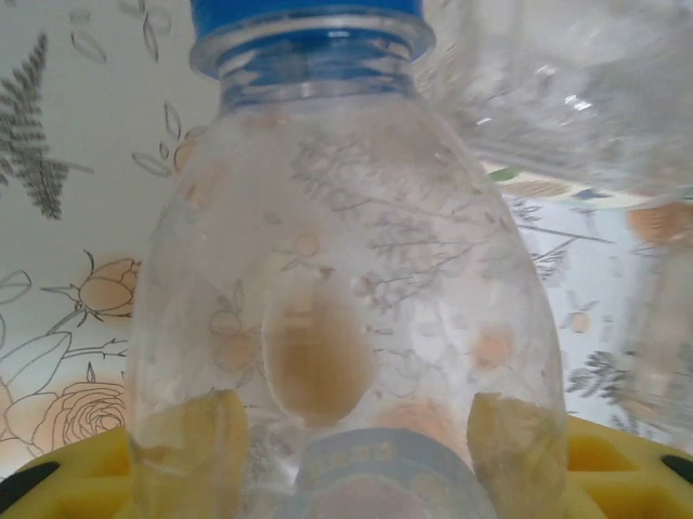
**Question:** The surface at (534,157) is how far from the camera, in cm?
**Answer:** 17.8 cm.

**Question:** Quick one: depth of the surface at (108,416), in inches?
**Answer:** 4.8 in.

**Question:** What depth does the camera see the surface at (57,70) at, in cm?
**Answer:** 11.5 cm.

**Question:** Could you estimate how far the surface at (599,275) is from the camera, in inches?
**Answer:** 7.6 in.

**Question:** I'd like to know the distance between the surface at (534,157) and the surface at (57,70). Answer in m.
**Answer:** 0.171 m.

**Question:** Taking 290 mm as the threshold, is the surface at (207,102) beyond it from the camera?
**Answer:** Nope.

